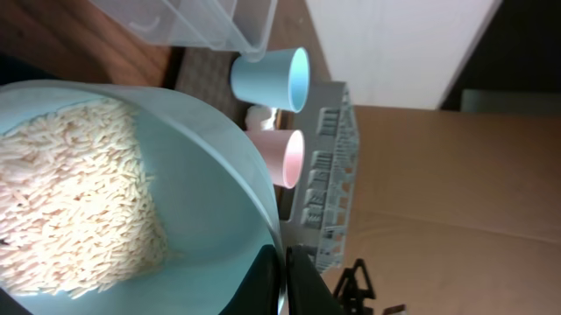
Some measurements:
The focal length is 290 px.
[request] Is the measured width of the light-blue cup at pixel [269, 82] above 3.4 centimetres? Return JSON.
[reply] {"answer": true}
[request] Is the light-blue cup at pixel [269, 82] located up or down from the pinkish-white plastic cup at pixel [279, 143], as seen in the picture? Return JSON.
[reply] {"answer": "up"}
